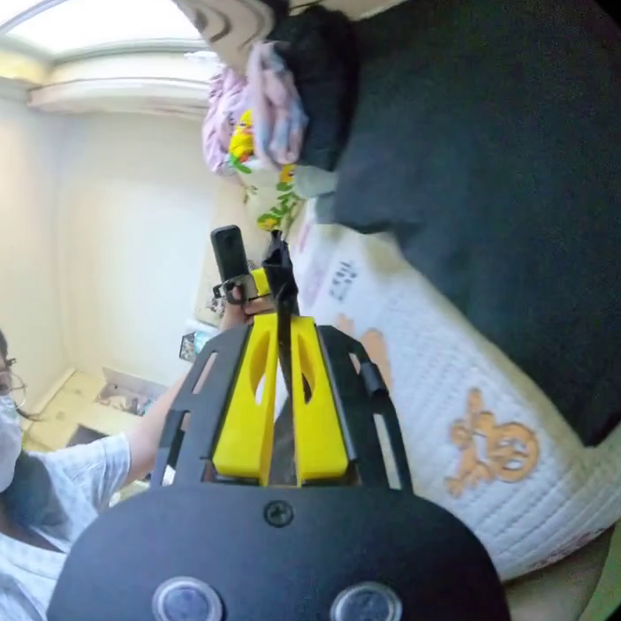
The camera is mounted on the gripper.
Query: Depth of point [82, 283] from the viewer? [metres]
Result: Roughly 2.09 m from the viewpoint.
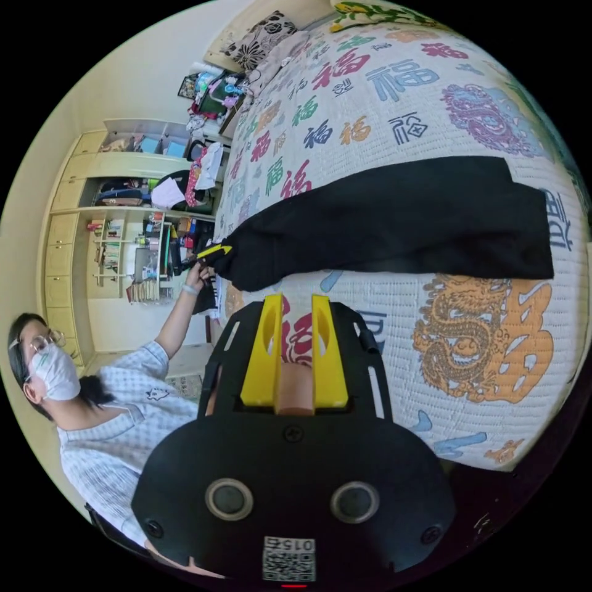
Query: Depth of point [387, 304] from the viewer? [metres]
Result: Roughly 0.21 m from the viewpoint.
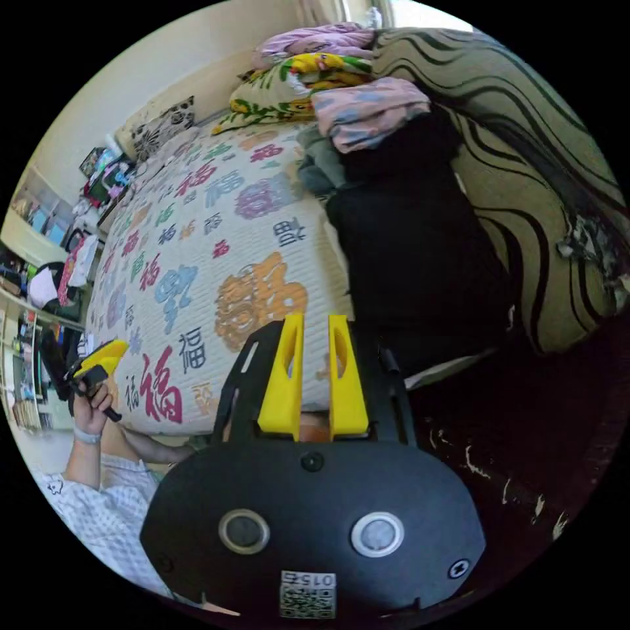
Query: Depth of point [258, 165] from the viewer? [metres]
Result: Roughly 0.47 m from the viewpoint.
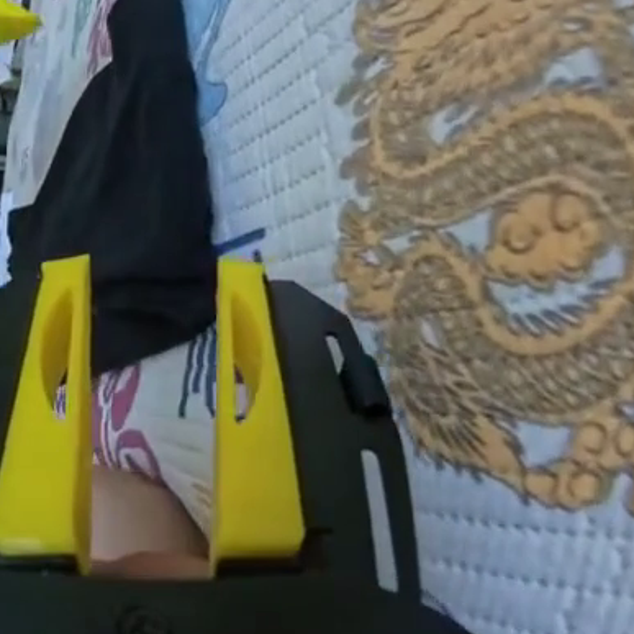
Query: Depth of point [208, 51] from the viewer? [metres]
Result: Roughly 0.21 m from the viewpoint.
